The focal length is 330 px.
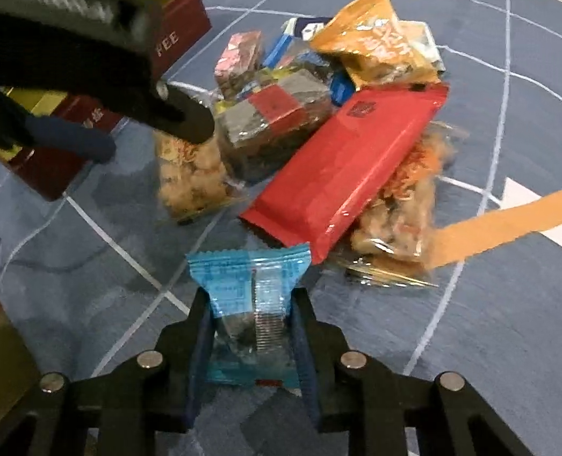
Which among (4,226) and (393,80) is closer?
(393,80)

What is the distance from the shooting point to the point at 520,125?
165mm

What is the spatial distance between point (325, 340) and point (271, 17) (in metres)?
0.292

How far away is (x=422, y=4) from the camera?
0.799 ft

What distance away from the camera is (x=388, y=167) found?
0.132m

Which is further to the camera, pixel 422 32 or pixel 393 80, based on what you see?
pixel 422 32

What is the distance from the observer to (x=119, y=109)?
0.095 meters

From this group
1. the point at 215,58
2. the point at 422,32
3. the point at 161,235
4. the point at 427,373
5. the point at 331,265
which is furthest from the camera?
the point at 215,58

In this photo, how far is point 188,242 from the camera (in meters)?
0.170

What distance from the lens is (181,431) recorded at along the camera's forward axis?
65mm

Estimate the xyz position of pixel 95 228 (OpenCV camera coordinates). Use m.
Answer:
(-0.117, 0.002, 0.186)

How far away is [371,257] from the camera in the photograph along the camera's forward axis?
139 mm

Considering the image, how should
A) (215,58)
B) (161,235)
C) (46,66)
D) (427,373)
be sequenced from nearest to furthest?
(46,66) < (427,373) < (161,235) < (215,58)

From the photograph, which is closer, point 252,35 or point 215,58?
point 252,35

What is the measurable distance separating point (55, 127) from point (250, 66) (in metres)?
0.122

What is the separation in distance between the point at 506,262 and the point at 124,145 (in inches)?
9.91

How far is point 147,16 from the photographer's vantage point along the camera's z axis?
0.199ft

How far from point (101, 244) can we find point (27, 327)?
7.8 centimetres

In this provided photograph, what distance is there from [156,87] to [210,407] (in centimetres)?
13.1

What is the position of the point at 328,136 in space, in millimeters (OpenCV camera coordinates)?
(23, -43, 152)

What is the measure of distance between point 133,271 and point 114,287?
15 millimetres

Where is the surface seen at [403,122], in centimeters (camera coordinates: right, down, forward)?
(5.7, -4.7, 13.8)

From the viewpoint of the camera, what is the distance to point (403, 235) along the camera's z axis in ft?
0.433
